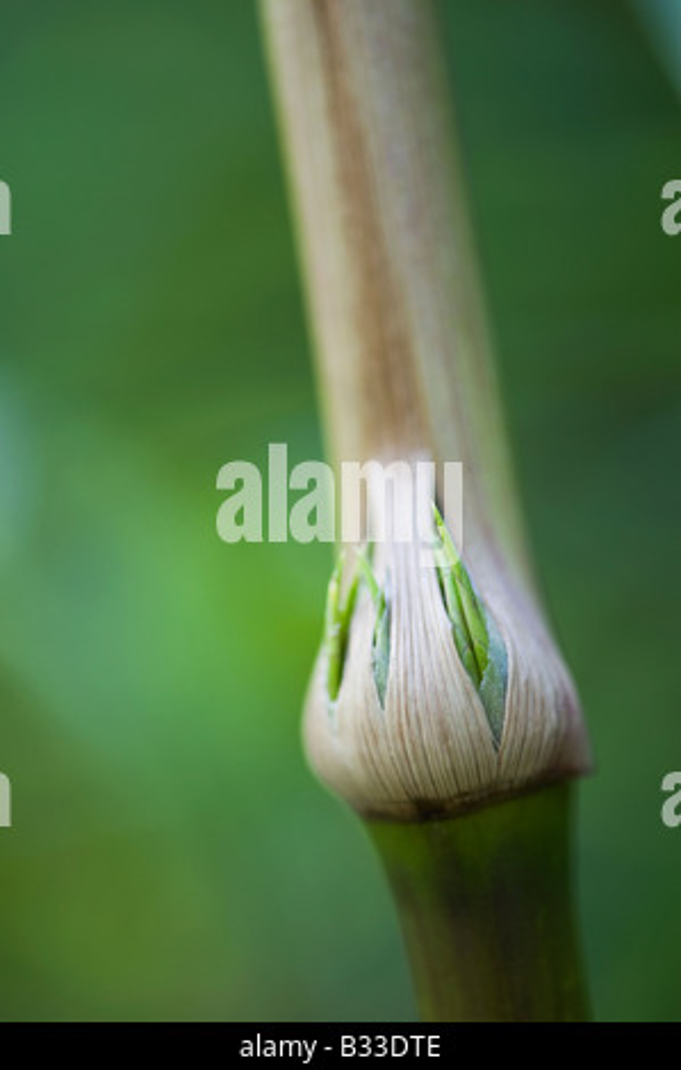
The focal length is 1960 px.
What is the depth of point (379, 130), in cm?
16.7
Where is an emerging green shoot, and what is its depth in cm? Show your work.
Position in the image: (472, 629)
Endpoints: (433, 504), (499, 743)
Size in pixels = √((499 - 433)² + (743 - 504)²) = 248 px
True size ≈ 2.0 cm
Depth = focal length × true size / size in pixels = 1960 × 2.0 / 248 = 15.8 cm
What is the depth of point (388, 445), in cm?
16.8
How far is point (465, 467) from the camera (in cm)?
16.9
